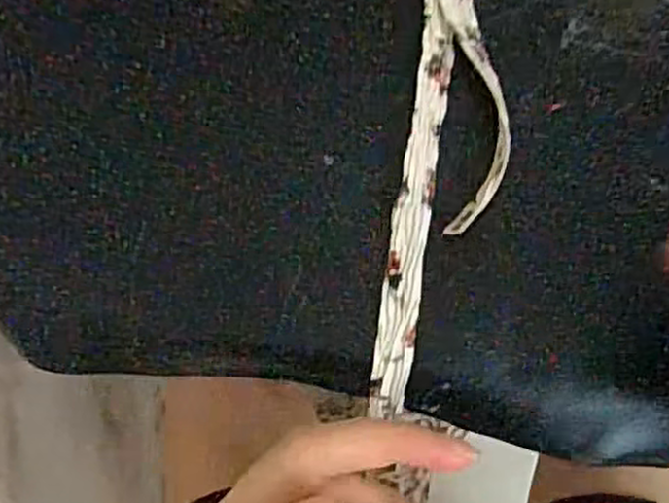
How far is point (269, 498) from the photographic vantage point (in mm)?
221

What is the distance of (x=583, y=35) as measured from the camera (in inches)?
13.64

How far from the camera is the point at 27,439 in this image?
711mm

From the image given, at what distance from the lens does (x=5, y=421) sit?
2.295ft

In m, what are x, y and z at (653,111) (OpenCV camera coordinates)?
(0.141, -0.059, 0.332)

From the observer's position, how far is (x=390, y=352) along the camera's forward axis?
30.8cm

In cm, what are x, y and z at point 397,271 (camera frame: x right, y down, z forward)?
(2.8, 1.0, 31.7)

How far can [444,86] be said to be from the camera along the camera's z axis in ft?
1.114

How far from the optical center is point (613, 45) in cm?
34.2

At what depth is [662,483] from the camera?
0.579 metres

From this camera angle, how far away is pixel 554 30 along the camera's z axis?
0.350 m
